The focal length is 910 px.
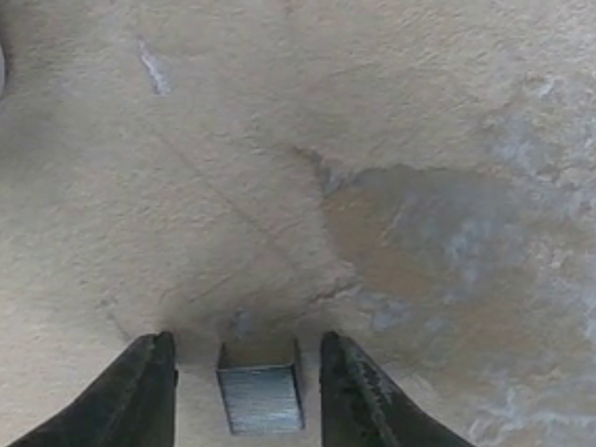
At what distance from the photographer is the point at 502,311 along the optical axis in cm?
14.5

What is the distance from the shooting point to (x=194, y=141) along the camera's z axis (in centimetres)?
13.4

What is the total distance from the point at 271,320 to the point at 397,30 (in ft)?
0.168

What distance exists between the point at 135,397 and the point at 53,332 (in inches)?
1.89

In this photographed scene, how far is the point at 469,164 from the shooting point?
0.439ft

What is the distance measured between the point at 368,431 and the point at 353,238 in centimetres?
4.5

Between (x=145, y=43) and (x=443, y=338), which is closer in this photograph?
(x=145, y=43)

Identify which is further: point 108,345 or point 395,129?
point 108,345

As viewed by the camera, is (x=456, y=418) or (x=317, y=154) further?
(x=456, y=418)

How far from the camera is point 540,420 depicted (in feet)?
0.508

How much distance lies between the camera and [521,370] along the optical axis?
15.0cm

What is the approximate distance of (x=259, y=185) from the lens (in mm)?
137

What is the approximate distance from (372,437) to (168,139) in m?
0.057

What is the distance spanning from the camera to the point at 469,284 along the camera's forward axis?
0.143 metres

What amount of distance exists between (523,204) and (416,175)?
0.017 m

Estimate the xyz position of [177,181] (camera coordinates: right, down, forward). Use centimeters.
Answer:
(-1.8, -0.6, 13.8)

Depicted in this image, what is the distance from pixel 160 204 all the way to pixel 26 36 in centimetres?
3.2

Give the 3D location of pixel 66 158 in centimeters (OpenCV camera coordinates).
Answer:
(-3.5, -1.0, 13.7)

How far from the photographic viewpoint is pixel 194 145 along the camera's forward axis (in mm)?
135

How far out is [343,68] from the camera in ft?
0.419

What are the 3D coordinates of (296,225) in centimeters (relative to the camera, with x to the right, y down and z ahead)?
(0.0, 0.0, 14.0)
